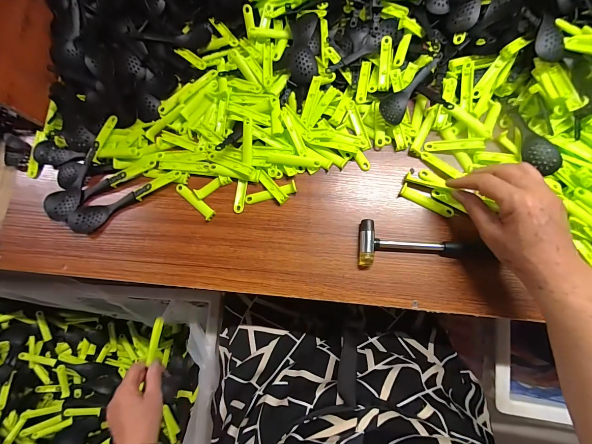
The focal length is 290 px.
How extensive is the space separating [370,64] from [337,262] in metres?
0.302

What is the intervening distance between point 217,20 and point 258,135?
0.719 ft

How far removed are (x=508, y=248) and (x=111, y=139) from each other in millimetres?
554

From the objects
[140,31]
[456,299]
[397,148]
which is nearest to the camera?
[456,299]

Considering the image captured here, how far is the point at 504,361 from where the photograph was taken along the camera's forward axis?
524 millimetres

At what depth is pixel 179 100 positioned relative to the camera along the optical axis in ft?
1.463

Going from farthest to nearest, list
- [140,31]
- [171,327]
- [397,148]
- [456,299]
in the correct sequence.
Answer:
[171,327], [140,31], [397,148], [456,299]

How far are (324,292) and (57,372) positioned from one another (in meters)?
0.734

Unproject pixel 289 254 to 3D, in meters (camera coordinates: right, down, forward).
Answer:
(-0.010, 0.046, 0.398)

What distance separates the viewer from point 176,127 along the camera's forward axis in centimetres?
45.1

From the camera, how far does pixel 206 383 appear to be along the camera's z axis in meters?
0.553

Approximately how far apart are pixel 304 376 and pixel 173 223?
292 mm

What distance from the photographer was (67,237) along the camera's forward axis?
43.1cm

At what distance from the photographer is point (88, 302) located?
0.629m

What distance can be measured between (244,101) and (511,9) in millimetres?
386

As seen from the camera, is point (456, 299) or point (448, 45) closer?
point (456, 299)

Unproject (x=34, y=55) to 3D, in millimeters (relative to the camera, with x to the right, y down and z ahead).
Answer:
(-408, -260, 447)

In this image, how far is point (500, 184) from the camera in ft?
1.002

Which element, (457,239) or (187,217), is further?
(187,217)

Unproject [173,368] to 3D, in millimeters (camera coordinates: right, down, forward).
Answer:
(-321, 384, 753)

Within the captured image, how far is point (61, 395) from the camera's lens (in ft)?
2.280

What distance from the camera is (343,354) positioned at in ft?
1.341

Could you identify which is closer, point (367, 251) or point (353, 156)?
point (367, 251)
